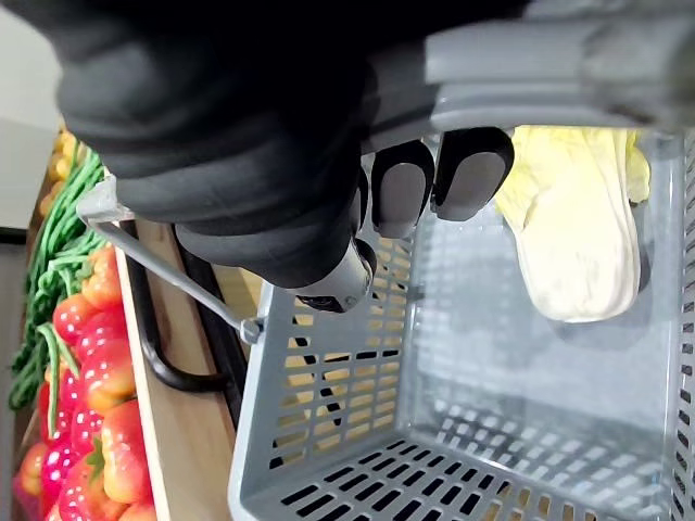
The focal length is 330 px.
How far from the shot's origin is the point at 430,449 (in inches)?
11.24

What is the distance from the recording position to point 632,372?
8.92 inches

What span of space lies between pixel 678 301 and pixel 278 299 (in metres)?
0.264

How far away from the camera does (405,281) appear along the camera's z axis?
334 mm

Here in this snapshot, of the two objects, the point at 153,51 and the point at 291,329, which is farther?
the point at 291,329

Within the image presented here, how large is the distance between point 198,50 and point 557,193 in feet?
0.802

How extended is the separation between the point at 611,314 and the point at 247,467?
256 mm

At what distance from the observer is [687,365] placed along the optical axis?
197 millimetres

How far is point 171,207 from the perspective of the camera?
0.202 feet

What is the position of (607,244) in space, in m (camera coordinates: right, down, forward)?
(0.173, -0.018, 0.209)

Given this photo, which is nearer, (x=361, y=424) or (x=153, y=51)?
(x=153, y=51)

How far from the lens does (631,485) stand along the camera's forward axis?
21.4 cm

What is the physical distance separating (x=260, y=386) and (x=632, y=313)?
26.2 centimetres

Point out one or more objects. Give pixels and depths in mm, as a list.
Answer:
- pale yellow leafy vegetable (570, 240): 219 mm

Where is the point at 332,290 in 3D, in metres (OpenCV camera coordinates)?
(-0.002, 0.005, 0.098)

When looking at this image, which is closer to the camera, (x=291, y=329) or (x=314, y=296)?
(x=314, y=296)

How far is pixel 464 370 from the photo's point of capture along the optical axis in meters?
0.296

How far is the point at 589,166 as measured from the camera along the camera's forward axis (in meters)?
0.209
